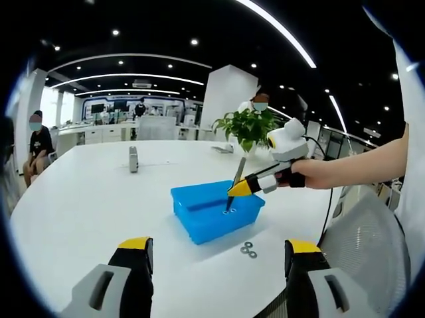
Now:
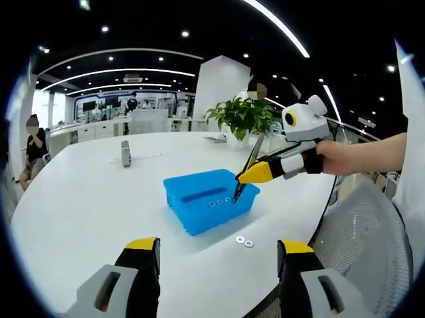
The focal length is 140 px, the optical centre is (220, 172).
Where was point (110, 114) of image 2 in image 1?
[118, 118]
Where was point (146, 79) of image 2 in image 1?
[155, 85]
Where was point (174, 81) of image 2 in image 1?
[183, 88]
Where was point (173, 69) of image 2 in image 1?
[182, 76]
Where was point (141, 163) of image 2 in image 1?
[148, 170]
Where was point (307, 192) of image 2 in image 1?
[311, 204]
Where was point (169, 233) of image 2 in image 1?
[174, 241]
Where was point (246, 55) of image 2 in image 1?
[253, 66]
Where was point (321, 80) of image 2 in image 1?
[327, 91]
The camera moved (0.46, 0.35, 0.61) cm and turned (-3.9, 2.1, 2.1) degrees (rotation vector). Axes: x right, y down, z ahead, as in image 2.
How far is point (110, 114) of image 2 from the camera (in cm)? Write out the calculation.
Same point in image 1: (118, 118)
Lens distortion: too large to triangulate
Depth by eye ≈ 345.9 cm
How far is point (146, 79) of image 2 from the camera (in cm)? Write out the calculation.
Same point in image 1: (155, 85)
Lens distortion: too large to triangulate
Depth by eye ≈ 376.8 cm
